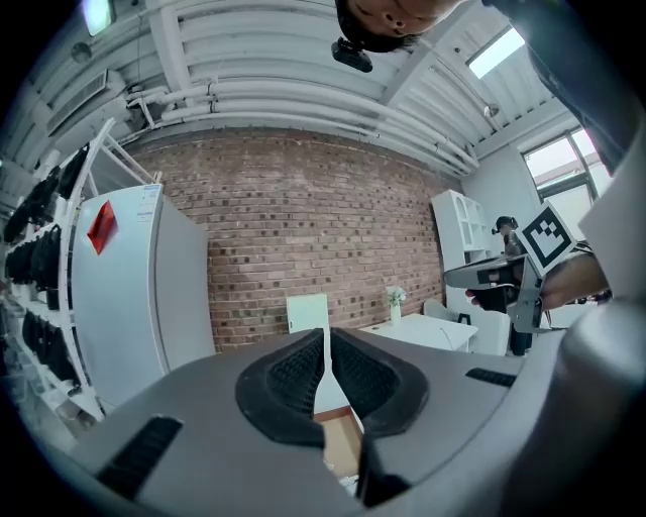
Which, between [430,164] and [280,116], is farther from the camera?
[430,164]

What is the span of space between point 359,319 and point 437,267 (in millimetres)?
1090

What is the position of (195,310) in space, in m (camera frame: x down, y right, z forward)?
(0.273, -0.643, 0.599)

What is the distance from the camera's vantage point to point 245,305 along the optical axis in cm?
89.4

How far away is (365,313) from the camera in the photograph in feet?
3.706

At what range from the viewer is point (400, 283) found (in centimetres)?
126.4

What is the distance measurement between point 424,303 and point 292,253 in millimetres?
1336

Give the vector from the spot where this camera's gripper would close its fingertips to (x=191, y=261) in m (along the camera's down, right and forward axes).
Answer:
(-0.027, -0.660, 0.495)

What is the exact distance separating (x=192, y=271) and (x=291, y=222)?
681mm

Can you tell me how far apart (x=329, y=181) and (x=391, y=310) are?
112.8cm

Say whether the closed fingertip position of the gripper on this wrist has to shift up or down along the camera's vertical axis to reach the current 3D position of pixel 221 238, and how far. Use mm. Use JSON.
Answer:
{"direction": "up", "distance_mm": 166}

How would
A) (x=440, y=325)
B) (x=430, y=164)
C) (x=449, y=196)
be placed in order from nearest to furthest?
(x=440, y=325)
(x=449, y=196)
(x=430, y=164)

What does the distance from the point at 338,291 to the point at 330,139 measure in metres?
1.385

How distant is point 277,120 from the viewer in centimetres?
106.0

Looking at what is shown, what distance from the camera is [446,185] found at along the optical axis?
177.1 centimetres

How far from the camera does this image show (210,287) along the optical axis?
0.840m

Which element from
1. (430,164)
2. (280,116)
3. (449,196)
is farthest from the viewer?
(430,164)

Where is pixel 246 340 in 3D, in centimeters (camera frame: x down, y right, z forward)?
(56.1, -51.3, 86.2)

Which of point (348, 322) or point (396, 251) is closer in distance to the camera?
point (348, 322)

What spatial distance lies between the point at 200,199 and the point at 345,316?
136.6 centimetres

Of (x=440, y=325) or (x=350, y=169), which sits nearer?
(x=440, y=325)

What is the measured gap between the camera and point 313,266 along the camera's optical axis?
106.0 centimetres

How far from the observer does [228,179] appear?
950 millimetres

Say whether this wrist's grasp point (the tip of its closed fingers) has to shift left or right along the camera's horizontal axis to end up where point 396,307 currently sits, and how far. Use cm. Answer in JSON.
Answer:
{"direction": "right", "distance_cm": 50.8}

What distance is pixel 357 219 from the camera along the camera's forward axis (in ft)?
3.989

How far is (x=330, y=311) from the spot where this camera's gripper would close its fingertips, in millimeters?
1006

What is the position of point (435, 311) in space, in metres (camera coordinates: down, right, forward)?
(0.555, 1.097, 1.267)
